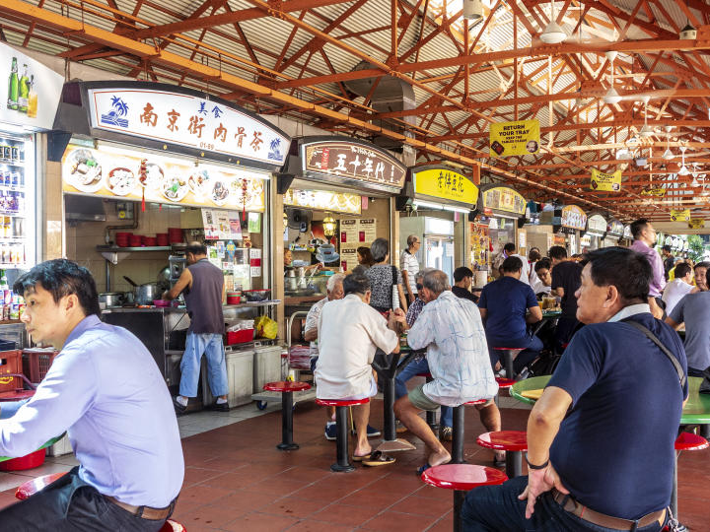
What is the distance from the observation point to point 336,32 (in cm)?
1236

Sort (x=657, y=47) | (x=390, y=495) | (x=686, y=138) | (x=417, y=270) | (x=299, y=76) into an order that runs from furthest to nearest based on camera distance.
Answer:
(x=686, y=138), (x=299, y=76), (x=417, y=270), (x=657, y=47), (x=390, y=495)

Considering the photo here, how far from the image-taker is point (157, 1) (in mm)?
10121

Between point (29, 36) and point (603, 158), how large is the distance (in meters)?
20.4

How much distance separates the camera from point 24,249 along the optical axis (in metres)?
6.14

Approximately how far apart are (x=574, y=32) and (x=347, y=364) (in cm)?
895

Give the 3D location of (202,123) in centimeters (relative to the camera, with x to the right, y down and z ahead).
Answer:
(-163, -152, 740)

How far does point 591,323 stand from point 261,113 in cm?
993

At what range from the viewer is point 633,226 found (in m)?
7.30

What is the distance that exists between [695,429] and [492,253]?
37.7ft

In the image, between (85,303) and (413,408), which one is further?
(413,408)

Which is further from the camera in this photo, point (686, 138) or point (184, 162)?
point (686, 138)

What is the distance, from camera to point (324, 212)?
41.0 ft

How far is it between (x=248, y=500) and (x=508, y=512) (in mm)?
2594

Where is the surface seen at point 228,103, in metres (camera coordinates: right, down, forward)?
(-1.42, -1.82, 7.75)

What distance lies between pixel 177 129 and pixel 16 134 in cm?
159

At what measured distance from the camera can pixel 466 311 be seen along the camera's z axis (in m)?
4.90

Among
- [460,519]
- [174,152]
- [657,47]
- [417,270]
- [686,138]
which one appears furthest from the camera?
[686,138]

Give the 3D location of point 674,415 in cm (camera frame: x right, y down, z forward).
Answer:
(103, 48, 223)

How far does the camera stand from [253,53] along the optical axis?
11537 mm

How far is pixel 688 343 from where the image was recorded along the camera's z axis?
18.5 ft

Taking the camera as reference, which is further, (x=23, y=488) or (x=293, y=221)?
(x=293, y=221)

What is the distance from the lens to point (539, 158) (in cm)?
2437
